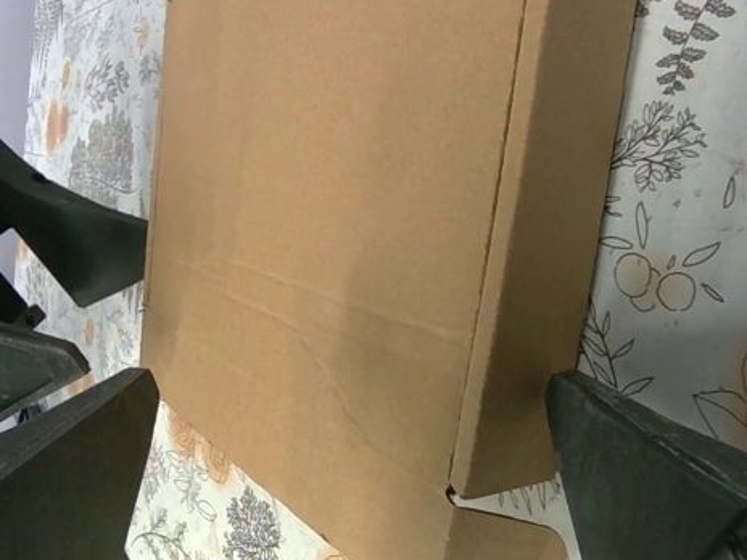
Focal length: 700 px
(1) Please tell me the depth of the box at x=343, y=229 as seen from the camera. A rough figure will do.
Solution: From the lens, the box at x=343, y=229 is about 19 centimeters away.
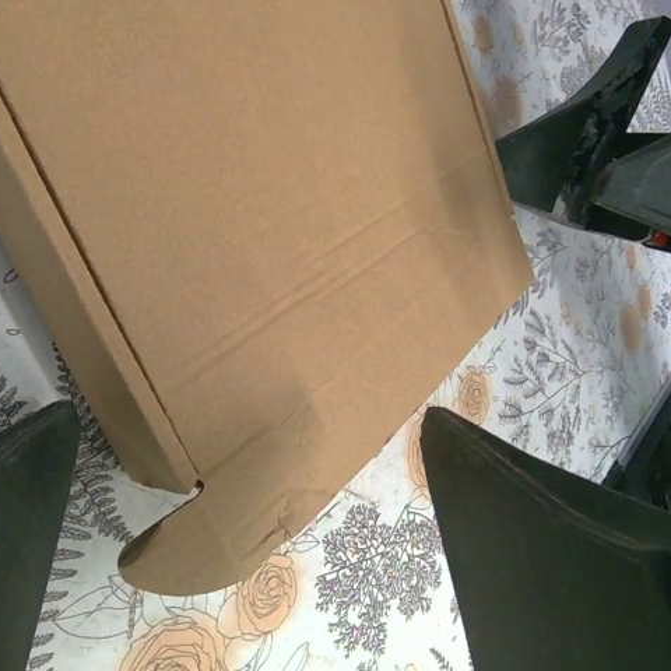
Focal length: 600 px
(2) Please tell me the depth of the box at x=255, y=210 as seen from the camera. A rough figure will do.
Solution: From the lens, the box at x=255, y=210 is about 17 centimeters away.
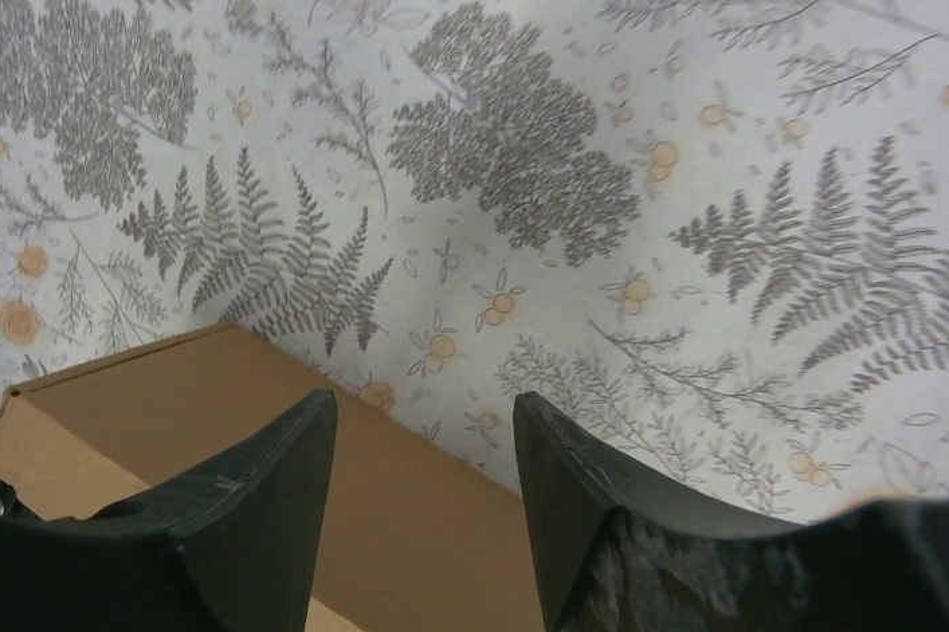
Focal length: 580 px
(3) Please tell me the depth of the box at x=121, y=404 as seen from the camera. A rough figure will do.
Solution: From the lens, the box at x=121, y=404 is about 20 centimeters away.
